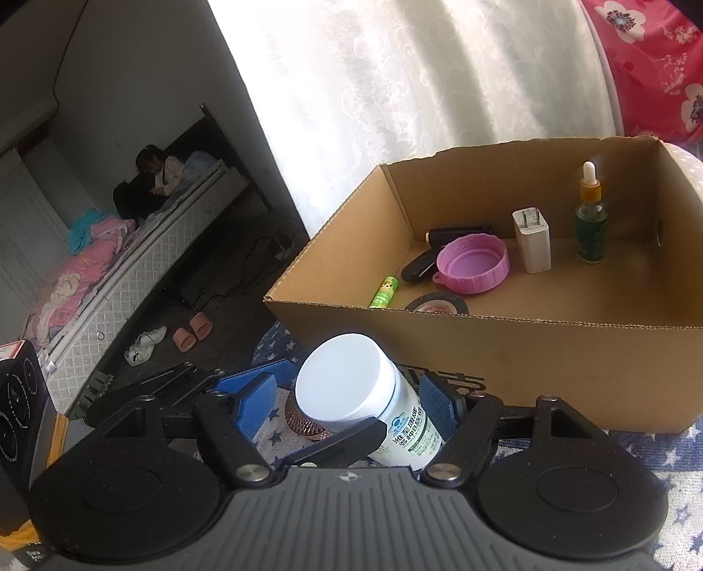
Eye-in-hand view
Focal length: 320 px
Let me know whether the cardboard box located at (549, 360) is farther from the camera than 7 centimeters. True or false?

true

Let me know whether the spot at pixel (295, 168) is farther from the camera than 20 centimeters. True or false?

true

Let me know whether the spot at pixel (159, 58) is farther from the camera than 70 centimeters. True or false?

true

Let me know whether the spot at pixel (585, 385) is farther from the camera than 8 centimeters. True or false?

true

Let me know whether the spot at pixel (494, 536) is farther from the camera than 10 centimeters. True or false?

false

